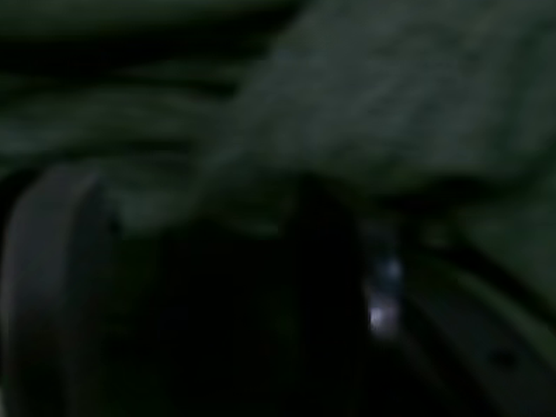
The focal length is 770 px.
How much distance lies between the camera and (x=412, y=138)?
0.381 ft

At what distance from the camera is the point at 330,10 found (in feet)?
0.397

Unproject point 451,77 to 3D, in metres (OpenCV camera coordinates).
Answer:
(0.024, -0.018, 0.116)

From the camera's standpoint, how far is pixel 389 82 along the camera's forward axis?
117 millimetres

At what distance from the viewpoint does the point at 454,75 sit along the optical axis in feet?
0.382

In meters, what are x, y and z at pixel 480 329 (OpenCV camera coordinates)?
(0.021, 0.013, 0.084)

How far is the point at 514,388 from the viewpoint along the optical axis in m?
0.075

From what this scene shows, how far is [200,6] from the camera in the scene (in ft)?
0.407

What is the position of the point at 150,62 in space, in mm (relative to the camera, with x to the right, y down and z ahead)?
(-21, -23, 125)

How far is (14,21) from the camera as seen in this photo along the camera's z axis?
126 mm

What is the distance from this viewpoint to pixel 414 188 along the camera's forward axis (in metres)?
0.117

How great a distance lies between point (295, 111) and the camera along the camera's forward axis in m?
0.118
